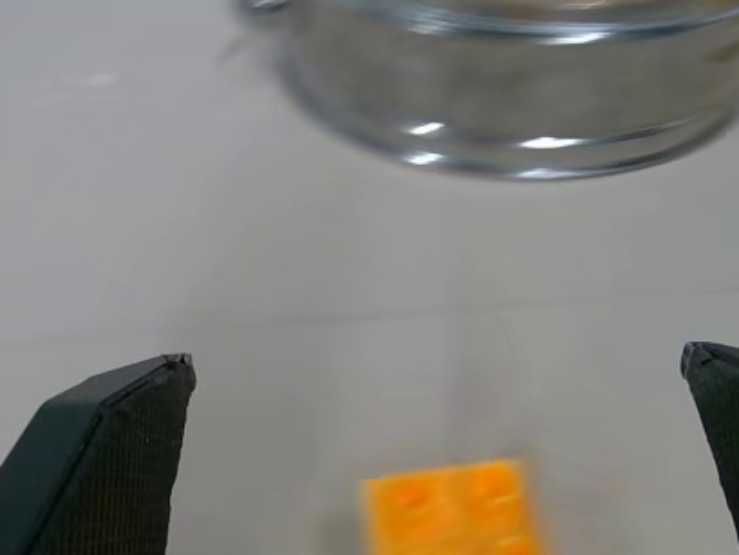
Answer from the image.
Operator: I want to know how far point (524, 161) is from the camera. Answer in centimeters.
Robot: 27.8 centimetres
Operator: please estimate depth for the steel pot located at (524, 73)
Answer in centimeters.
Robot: 25.8 centimetres
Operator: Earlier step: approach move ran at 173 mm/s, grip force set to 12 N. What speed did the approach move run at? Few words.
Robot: 173 mm/s
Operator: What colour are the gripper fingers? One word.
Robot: Black
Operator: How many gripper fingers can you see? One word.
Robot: Two
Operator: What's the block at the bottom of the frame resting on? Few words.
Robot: a light grey surface
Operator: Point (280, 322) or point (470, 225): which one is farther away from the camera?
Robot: point (470, 225)
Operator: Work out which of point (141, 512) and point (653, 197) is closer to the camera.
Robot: point (141, 512)
